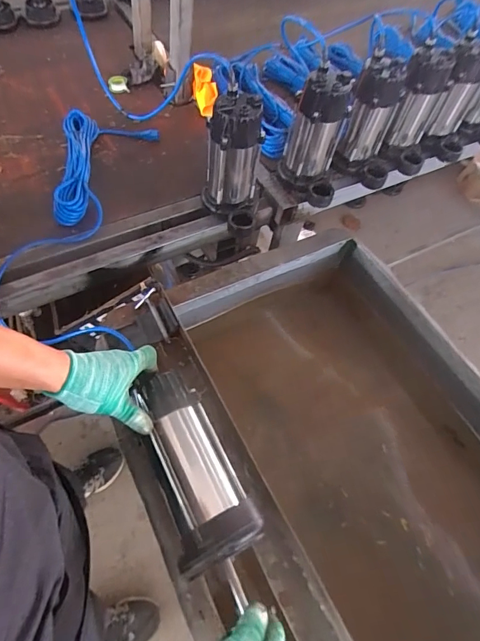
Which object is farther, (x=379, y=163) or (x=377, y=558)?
(x=379, y=163)

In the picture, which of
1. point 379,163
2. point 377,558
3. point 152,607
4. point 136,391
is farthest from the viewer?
point 152,607

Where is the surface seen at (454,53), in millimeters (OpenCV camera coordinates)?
(443, -555, 826)

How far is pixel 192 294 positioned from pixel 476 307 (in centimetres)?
144.8

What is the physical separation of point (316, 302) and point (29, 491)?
72.0 cm

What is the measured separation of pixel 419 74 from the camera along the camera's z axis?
0.813 m

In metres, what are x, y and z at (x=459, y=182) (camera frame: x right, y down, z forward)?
(1.058, -0.676, 1.995)

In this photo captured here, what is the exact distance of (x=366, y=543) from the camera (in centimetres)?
75.3

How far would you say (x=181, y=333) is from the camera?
0.664 m

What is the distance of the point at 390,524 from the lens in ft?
2.561

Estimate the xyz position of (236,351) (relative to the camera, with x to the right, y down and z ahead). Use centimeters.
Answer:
(-0.9, 6.1, 86.5)

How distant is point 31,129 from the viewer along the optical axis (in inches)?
36.73

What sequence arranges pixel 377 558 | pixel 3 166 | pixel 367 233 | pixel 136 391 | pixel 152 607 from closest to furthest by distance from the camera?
pixel 136 391 → pixel 377 558 → pixel 3 166 → pixel 152 607 → pixel 367 233

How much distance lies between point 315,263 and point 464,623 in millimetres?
634

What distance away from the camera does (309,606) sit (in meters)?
0.537

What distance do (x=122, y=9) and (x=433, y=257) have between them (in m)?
1.545

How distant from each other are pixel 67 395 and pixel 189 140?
732 mm

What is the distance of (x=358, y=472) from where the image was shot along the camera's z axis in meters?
0.814

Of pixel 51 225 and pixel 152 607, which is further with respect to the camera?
pixel 152 607

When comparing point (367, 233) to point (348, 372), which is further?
point (367, 233)

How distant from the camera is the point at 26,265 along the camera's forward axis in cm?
73.3

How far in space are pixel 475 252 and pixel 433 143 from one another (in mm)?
1096

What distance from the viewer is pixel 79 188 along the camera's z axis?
77.9cm
